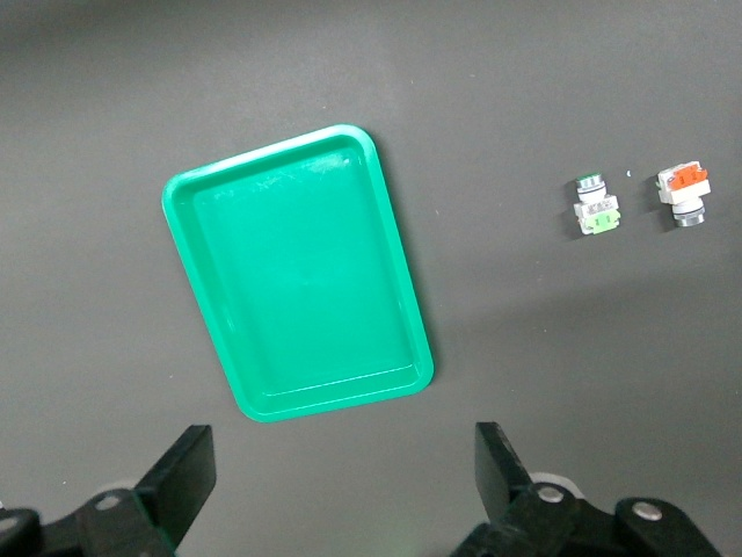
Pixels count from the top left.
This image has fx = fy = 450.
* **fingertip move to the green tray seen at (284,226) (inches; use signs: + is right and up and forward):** [-3.9, 3.8, 15.5]
